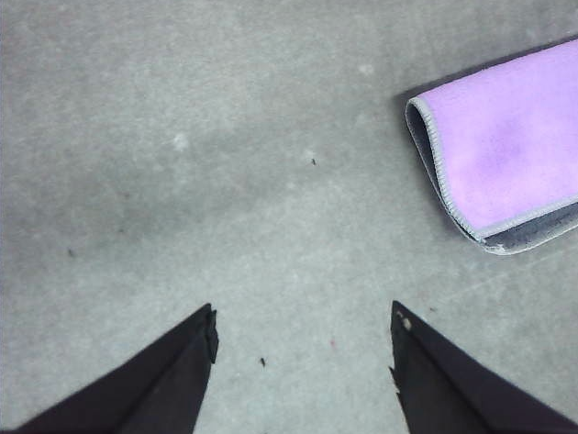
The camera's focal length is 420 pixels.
Find out if the cloth near 511,152 is farther than 0.66m from the camera
Reply YES or NO.
Answer:
NO.
Find out if pixel 372,418 is farther than 0.15m from the camera
Reply YES or NO.
Answer:
YES.
Find out if pixel 117,126 is farther than 0.2m from the camera
Reply YES or NO.
Answer:
YES.
Find out if pixel 125,328 is farther than 0.4m from the camera
Reply YES or NO.
Answer:
NO.
Find out if pixel 163,249 is farther than 0.4m from the camera
Reply YES or NO.
Answer:
NO.
Find out if pixel 427,73 is farther than 0.38m from the camera
Reply YES or NO.
Answer:
NO.
